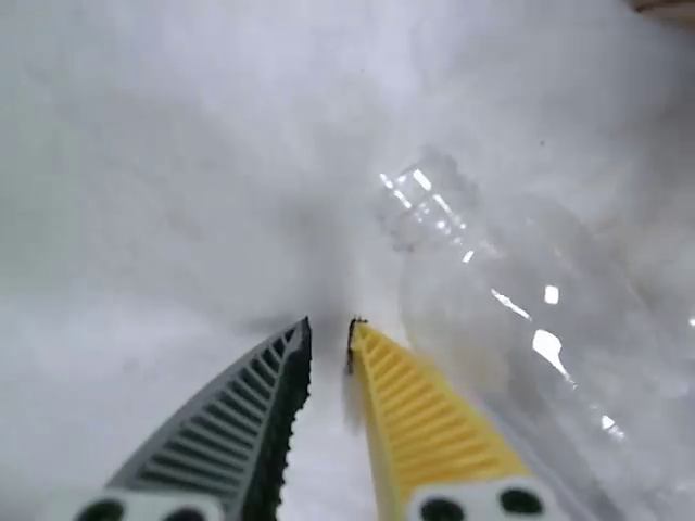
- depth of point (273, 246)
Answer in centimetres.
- 12.1cm
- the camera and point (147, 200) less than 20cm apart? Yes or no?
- yes
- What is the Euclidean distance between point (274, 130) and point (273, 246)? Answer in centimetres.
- 2.8cm
